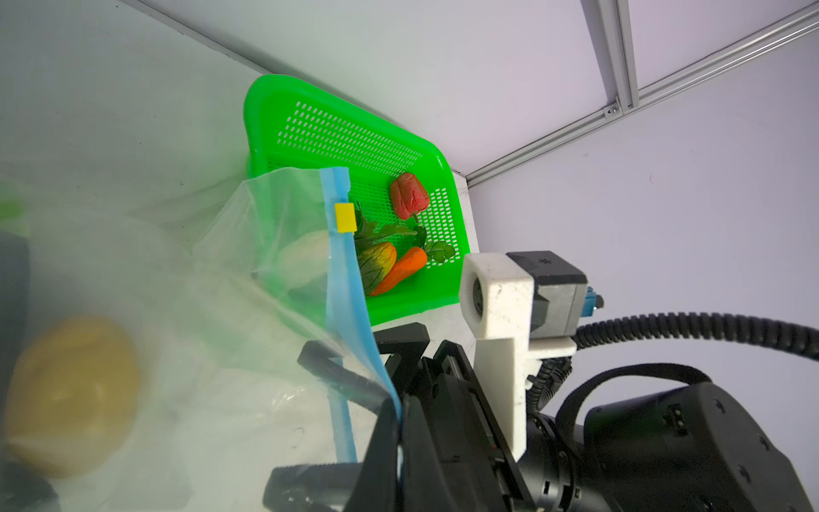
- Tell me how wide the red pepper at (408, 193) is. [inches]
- The red pepper at (408, 193): about 2.5 inches.
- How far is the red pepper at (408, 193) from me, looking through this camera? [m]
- Roughly 0.513 meters.
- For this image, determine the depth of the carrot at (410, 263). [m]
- Roughly 0.482 meters.
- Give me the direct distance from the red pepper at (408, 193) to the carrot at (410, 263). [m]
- Roughly 0.120 meters in a straight line.
